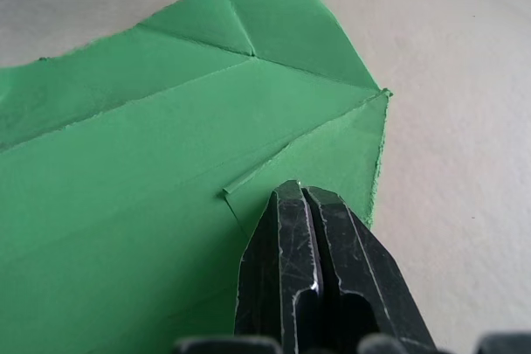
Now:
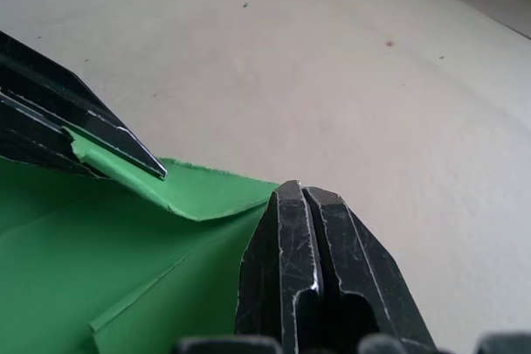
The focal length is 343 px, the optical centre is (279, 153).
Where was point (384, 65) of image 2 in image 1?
out of view
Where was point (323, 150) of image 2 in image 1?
[402, 61]
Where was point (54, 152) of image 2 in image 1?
moved
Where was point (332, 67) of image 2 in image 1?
out of view
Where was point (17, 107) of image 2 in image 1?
moved
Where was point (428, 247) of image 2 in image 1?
[496, 148]
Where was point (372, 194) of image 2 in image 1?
[446, 101]
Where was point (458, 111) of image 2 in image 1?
[528, 42]
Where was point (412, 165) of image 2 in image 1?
[483, 82]
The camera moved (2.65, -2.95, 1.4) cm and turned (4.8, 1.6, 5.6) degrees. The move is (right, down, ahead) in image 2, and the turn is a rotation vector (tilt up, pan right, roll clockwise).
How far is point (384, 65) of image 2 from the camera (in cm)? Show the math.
In image 1: out of view, so can't triangulate
Depth ~ 15.8 cm
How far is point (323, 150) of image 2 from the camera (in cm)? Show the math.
In image 1: (402, 61)
Lens distortion: small
Corrected for the turn = (402, 61) rotated by (-4.8, -1.6, -5.6) degrees = (381, 81)
Shift in y = 81 - 150 = -69 px
Pixels from centre = 81 - 153 = -72 px
Depth = (focal length * move down - pixels from centre * move ahead) / shift = (343 * (-2.95) - (-72) * 1.4) / (-69) = (-1011.85 - (-100.8)) / (-69) = -911.05 / (-69) = 13.2 cm
